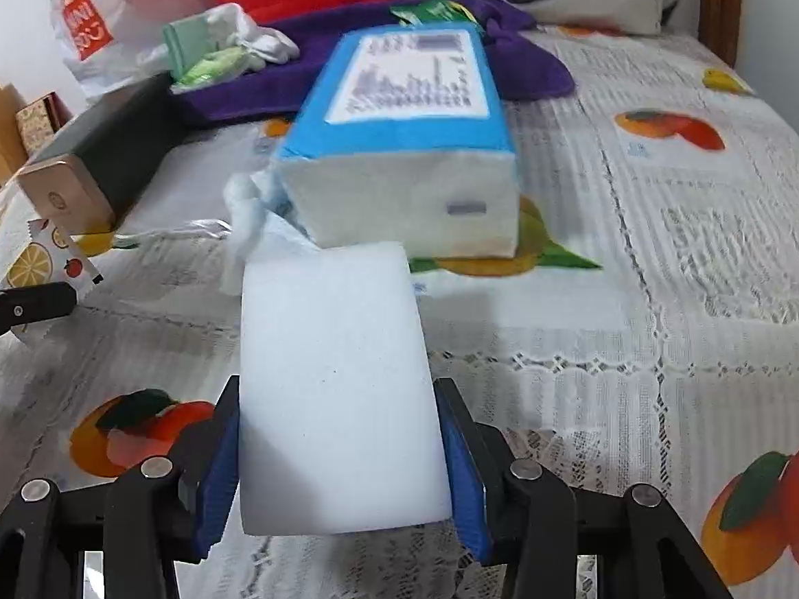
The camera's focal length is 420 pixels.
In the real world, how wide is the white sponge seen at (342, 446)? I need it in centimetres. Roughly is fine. about 5 cm
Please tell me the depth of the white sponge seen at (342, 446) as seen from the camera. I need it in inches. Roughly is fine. about 4 in
